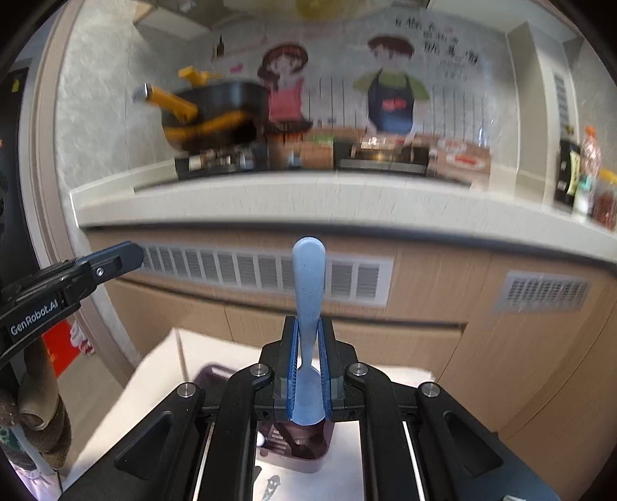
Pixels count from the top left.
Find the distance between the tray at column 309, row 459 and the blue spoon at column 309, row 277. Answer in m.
About 0.219 meters
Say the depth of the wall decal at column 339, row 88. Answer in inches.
About 25.7 inches
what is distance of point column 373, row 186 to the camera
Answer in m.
About 0.246 meters
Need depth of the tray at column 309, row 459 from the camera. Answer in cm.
About 18.5 centimeters
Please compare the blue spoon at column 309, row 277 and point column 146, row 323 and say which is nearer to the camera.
The blue spoon at column 309, row 277
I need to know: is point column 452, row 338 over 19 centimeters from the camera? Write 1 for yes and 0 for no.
1
